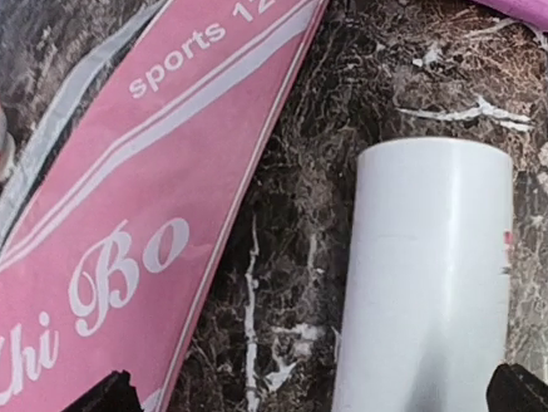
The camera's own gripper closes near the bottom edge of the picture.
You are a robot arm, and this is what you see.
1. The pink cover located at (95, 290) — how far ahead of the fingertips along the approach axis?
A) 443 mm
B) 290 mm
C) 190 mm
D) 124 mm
D) 124 mm
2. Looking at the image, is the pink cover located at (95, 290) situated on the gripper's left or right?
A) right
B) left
B) left
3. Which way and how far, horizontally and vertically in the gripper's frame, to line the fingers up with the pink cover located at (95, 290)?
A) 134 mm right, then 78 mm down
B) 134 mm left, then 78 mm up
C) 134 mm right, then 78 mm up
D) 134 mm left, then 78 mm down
D) 134 mm left, then 78 mm down
